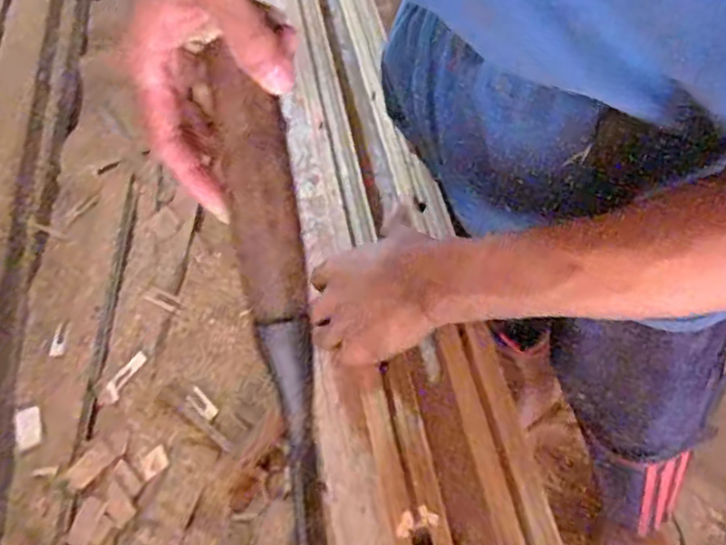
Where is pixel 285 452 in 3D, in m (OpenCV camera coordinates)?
(-0.118, 0.294, 1.213)

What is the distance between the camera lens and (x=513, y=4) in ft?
1.089

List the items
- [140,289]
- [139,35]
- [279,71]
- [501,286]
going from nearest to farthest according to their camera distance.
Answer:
[279,71], [501,286], [140,289], [139,35]

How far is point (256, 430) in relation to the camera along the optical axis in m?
1.231

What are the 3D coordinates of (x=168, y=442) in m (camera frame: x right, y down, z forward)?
(-0.317, 0.280, 1.261)

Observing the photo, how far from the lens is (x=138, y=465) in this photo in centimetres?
125.8

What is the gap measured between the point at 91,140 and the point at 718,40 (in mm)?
1688

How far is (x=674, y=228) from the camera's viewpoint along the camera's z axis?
0.319 meters

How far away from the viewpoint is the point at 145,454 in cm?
126.3

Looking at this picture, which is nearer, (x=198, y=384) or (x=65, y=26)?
(x=198, y=384)

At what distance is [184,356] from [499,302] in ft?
3.439

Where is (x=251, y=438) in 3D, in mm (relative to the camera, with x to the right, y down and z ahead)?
(-176, 272, 1227)

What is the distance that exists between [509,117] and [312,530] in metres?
0.875

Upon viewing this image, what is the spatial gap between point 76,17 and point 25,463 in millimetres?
1239

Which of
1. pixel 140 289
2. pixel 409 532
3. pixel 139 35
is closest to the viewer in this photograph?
pixel 409 532

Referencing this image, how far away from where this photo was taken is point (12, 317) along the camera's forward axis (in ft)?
4.656

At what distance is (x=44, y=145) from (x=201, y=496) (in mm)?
929

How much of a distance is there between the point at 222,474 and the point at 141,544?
0.149 meters

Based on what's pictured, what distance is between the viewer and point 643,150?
0.347 meters

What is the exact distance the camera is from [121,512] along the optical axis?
1.231 metres

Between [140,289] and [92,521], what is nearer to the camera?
[92,521]

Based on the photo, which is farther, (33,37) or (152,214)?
(33,37)

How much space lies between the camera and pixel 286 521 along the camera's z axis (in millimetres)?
1125
